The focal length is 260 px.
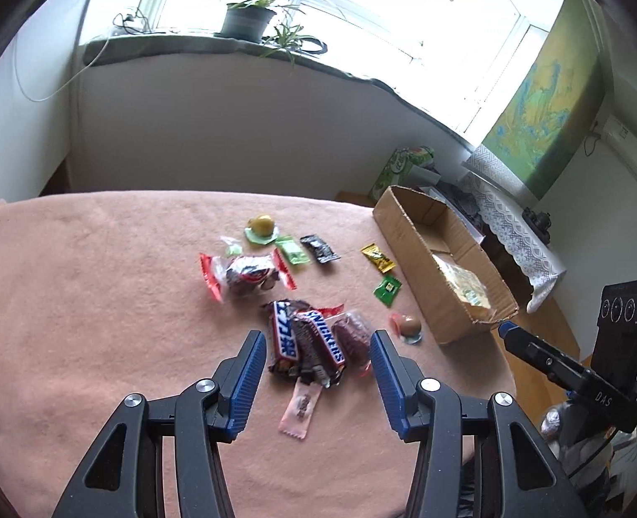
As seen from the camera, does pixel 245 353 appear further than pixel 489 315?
No

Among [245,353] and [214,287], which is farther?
[214,287]

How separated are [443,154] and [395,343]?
1018 mm

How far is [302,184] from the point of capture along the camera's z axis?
87.8cm

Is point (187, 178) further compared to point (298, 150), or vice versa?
point (298, 150)

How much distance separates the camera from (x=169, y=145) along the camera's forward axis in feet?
1.89

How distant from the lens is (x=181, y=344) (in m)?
0.18

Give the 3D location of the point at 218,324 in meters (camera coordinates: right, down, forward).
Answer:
(-0.086, 0.055, 0.203)

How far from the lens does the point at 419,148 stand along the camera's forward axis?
2.813 feet

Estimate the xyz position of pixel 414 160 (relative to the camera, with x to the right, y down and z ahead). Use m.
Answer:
(0.346, -0.360, 0.837)

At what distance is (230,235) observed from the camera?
0.902 feet

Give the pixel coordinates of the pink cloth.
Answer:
(95, 305)

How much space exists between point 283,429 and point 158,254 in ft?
0.65

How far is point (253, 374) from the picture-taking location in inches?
3.67

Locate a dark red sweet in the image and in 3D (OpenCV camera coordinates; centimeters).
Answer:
[352, 337], at (2.9, 6.8, 21.5)

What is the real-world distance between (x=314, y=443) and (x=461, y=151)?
1.24m

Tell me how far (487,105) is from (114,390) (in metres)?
2.51

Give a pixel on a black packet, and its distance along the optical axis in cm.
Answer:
[320,248], 30.4 cm

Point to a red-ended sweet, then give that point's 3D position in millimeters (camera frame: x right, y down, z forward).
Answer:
(247, 274), at (-61, 13, 216)

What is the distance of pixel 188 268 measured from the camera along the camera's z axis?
0.23m

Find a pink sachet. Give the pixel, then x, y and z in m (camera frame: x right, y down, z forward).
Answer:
(299, 406), at (-0.015, 0.114, 0.177)

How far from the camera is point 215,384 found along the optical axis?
0.07m

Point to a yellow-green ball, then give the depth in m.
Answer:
[262, 225], 0.286 m
